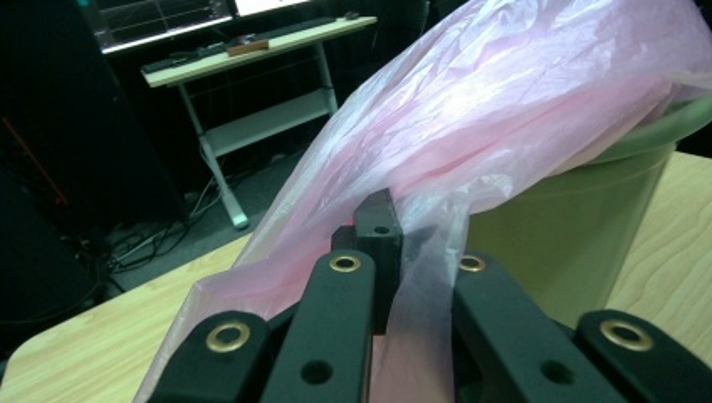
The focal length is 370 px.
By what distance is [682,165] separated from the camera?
1.489 feet

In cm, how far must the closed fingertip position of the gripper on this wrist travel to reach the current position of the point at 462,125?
4.1

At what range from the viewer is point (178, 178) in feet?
6.223

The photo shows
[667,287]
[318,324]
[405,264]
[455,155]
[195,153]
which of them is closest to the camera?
[318,324]

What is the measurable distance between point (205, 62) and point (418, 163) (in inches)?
61.32

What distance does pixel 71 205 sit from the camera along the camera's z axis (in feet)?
5.649

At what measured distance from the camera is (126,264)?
1.685 meters

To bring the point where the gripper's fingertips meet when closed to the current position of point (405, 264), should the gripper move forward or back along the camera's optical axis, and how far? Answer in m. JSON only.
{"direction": "back", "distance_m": 0.026}

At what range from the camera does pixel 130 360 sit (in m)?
0.359

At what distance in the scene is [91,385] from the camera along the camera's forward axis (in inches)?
13.45

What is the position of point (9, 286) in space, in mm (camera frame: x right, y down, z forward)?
(-1093, 266, 1141)

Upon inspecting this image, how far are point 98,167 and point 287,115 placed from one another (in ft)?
3.140

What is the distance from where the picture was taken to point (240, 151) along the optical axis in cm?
218.5

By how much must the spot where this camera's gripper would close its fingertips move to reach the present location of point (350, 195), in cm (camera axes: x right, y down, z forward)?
(-1.2, -1.0, 1.1)

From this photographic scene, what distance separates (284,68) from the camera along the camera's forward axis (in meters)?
2.058

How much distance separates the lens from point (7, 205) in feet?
3.710

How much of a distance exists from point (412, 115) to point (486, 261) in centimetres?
7.2

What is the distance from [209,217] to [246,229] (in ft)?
0.962

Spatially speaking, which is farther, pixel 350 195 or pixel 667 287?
pixel 667 287

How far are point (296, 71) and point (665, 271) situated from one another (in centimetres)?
204.5

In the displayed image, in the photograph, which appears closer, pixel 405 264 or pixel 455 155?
pixel 405 264

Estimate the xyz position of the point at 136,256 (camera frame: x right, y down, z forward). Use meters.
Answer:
(-1.048, 0.258, 1.732)

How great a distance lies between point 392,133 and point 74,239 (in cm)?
178.2

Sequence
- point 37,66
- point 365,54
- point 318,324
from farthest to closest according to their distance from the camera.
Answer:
point 365,54
point 37,66
point 318,324

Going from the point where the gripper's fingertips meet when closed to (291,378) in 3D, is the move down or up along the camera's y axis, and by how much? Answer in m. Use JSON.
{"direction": "down", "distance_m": 0.017}

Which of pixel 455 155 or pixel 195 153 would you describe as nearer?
pixel 455 155

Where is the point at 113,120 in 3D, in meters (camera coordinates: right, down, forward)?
(-0.956, -0.323, 1.425)
